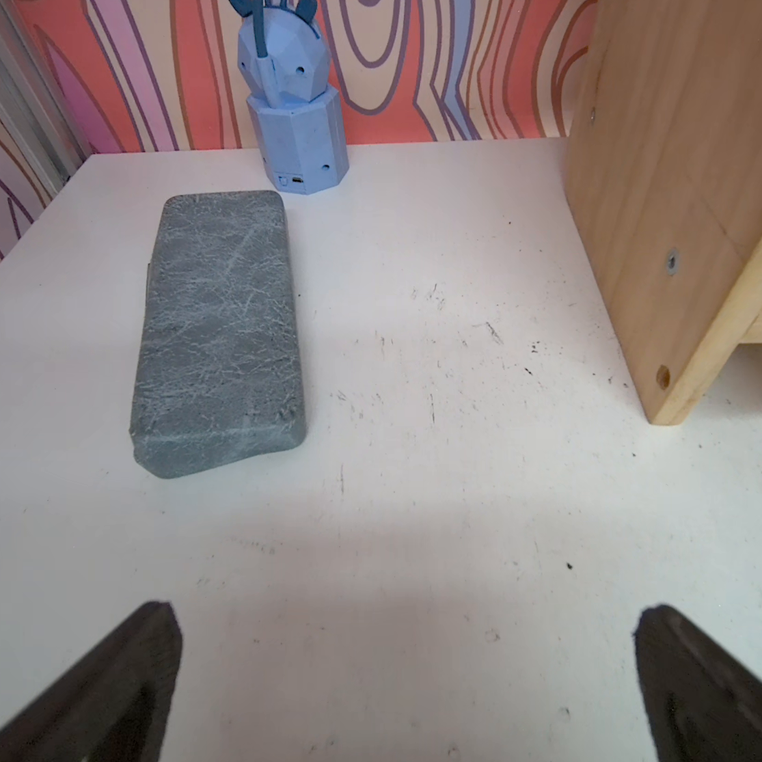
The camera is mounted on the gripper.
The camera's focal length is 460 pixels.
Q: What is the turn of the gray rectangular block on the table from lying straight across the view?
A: approx. 80°
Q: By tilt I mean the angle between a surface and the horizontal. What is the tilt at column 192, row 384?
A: approx. 11°
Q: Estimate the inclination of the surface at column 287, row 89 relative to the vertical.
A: approx. 1°
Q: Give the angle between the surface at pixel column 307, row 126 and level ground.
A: approx. 87°
